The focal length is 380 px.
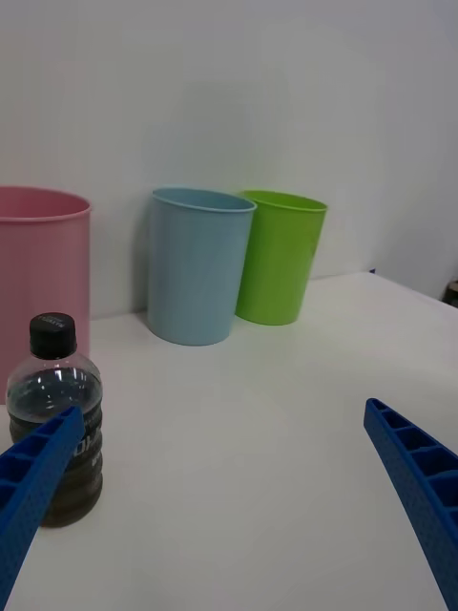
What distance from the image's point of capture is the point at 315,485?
0.375 m

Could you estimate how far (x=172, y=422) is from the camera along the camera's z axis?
1.450 ft

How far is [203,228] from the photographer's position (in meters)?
0.515

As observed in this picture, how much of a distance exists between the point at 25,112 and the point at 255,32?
0.372 meters

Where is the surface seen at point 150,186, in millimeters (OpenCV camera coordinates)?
(-123, -192, 594)

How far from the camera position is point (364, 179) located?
2.869ft

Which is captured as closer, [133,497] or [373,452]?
[133,497]

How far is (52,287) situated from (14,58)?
0.283m

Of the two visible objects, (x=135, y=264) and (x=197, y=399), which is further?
(x=135, y=264)

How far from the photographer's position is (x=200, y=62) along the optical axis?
0.558m

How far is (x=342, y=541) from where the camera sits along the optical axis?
32.1cm

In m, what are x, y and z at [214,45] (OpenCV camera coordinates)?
(-0.020, -0.394, 0.559)

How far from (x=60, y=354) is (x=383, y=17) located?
834 millimetres

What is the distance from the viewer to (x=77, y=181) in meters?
0.530

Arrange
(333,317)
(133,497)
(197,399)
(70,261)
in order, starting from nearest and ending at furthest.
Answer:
(133,497), (70,261), (197,399), (333,317)

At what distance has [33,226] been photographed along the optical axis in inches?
13.81

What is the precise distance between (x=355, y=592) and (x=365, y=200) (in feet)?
2.705

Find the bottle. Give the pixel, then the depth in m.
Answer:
(57, 387), 0.264 m
